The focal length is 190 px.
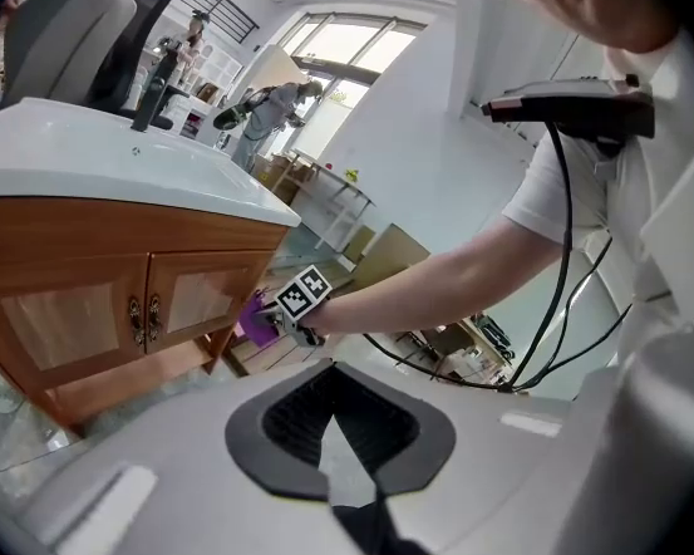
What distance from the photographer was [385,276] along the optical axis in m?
2.614

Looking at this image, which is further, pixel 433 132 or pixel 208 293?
pixel 433 132

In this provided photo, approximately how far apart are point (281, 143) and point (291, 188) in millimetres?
1186

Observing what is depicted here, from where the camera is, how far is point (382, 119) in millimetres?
2319

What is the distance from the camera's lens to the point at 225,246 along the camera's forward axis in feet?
1.046

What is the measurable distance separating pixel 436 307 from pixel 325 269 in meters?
1.864

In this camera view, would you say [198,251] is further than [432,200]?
No

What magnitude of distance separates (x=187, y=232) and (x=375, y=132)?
3.067 metres

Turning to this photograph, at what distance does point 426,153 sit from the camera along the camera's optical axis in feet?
7.356

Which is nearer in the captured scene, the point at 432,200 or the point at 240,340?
the point at 240,340

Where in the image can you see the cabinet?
[80,317]

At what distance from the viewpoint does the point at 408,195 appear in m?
2.414

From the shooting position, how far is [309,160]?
2.127 meters

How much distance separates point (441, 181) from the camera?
2255mm

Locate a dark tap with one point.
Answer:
(149, 104)

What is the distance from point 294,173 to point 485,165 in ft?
8.769

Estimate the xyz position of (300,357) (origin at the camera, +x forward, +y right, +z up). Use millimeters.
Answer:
(1047, -267, -471)

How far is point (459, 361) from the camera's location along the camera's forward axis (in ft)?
7.873

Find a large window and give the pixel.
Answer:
(331, 50)

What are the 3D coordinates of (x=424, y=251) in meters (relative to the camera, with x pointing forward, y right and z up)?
(2.430, 1.035, 0.336)
